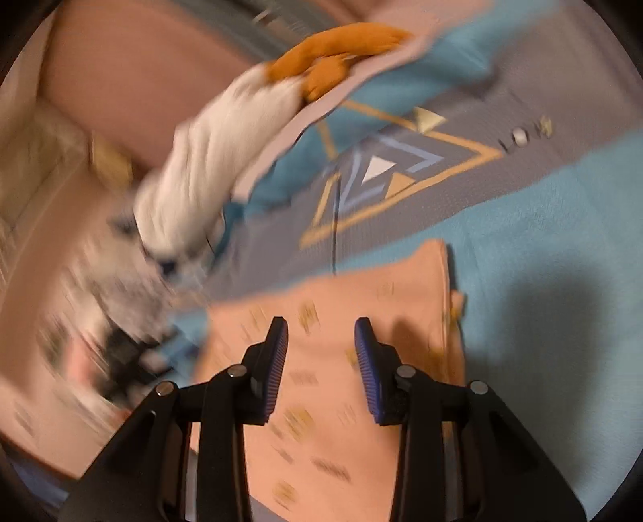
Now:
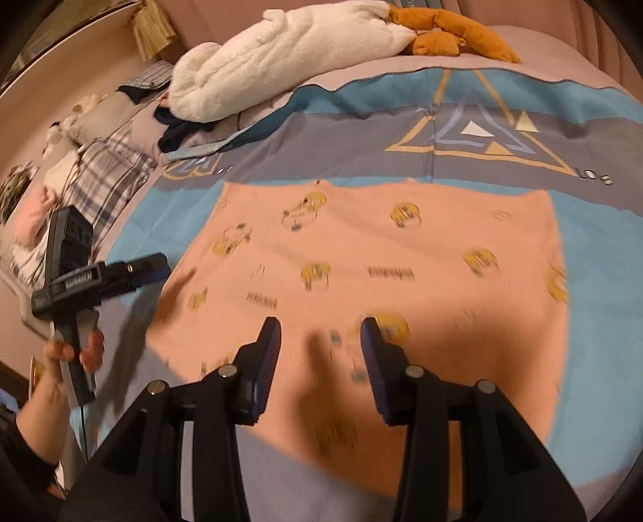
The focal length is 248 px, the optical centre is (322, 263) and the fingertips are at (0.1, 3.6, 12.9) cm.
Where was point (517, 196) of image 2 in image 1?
[408, 257]
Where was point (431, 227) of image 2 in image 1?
[328, 330]
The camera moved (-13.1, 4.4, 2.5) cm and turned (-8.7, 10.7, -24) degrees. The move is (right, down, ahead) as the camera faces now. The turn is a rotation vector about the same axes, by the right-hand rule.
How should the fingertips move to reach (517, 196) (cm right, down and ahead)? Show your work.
Match in image 1: (408, 257)
Lens distortion: too large to triangulate
Depth ~ 15.3 cm
Right of the camera ~ 16.2 cm
Down from the camera ~ -5.6 cm
From the fingertips = (right, down, depth) - fingertips = (16.2, -5.6, 15.3) - (0.1, 3.6, 12.9) = (16.1, -9.2, 2.4) cm
Between the fingers? no
